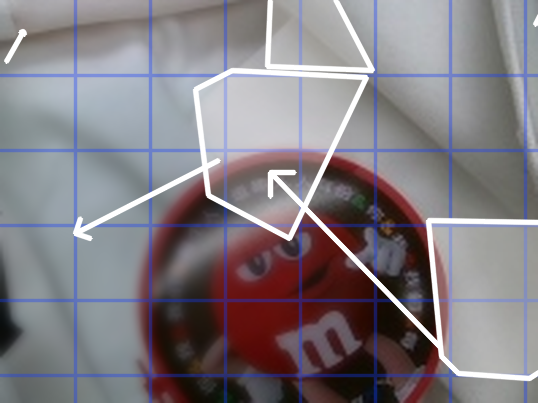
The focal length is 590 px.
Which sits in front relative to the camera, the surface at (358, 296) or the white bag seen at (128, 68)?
surface at (358, 296)
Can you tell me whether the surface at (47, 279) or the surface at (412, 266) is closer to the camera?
surface at (412, 266)
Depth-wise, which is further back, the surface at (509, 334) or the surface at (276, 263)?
surface at (509, 334)
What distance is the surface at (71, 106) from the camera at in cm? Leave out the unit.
20.3
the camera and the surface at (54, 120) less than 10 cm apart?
nope
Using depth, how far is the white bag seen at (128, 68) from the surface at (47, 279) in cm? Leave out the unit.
7.9
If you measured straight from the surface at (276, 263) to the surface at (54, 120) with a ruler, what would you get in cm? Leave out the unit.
12.1
